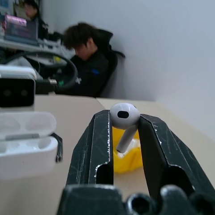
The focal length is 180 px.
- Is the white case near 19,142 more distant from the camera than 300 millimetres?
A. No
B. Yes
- A. No
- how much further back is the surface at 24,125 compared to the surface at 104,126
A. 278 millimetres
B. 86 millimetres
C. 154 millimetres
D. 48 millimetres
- B. 86 millimetres
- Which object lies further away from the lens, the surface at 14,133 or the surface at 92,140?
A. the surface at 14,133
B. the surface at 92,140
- A. the surface at 14,133
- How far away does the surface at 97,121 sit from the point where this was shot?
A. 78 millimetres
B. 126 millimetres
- A. 78 millimetres
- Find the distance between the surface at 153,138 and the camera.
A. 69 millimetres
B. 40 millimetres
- A. 69 millimetres
